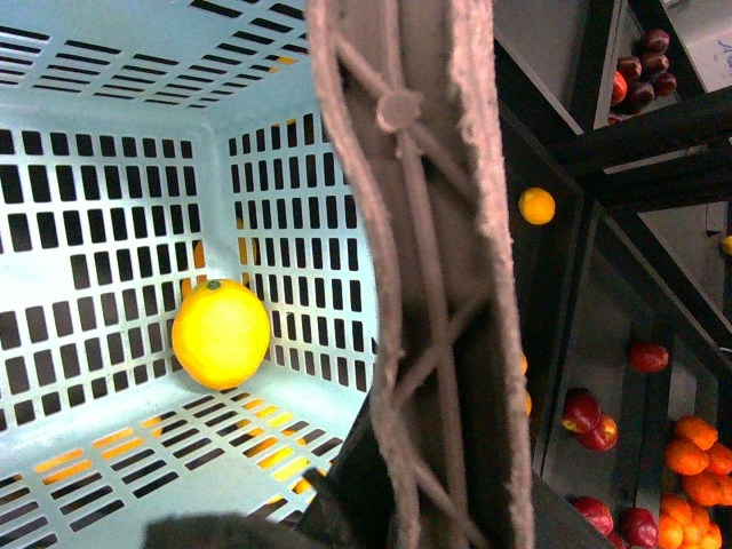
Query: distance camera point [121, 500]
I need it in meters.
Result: about 0.224 m
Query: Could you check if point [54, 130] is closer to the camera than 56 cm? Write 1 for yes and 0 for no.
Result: 1
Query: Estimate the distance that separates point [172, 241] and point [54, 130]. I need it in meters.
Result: about 0.090 m
